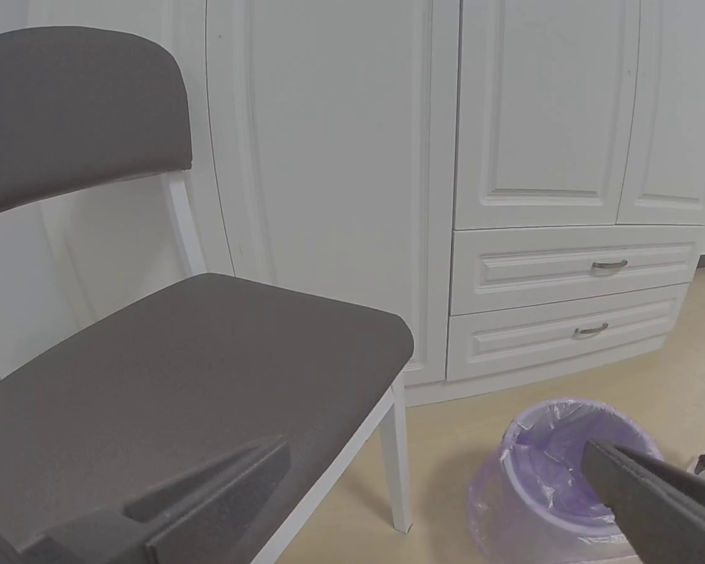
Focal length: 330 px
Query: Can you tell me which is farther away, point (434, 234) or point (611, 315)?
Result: point (611, 315)
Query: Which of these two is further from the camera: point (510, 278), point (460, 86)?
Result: point (510, 278)
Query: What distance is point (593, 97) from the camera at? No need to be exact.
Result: about 454 mm
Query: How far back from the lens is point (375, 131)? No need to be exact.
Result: about 497 mm
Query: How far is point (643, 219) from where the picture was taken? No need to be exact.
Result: about 555 mm
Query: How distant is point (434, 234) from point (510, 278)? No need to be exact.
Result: about 195 mm
